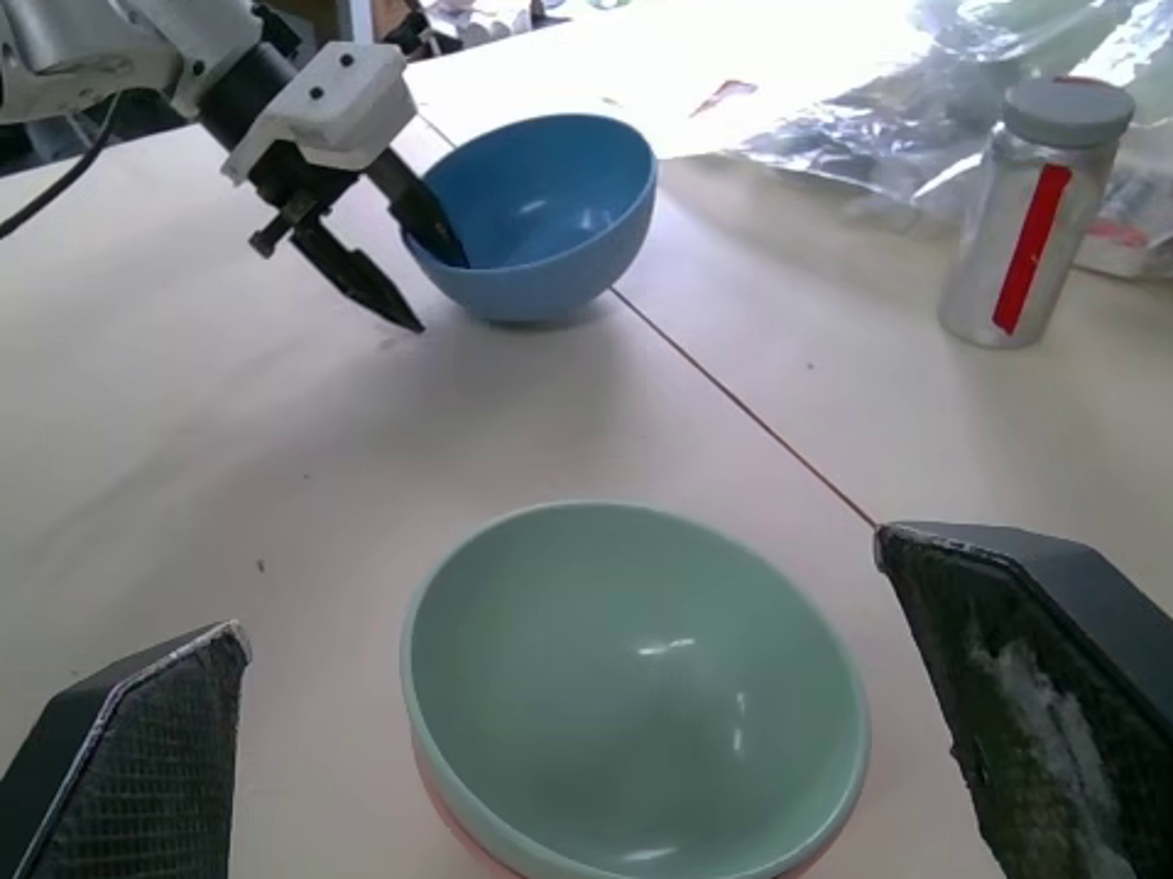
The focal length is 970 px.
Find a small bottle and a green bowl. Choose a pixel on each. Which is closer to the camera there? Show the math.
Small bottle: at (1054, 148), depth: about 39.3 cm
Green bowl: at (640, 711), depth: about 31.4 cm
Depths: 31.4 < 39.3
Closer: green bowl
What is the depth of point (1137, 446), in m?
0.415
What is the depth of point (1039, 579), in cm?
7.3
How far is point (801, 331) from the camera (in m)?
0.478
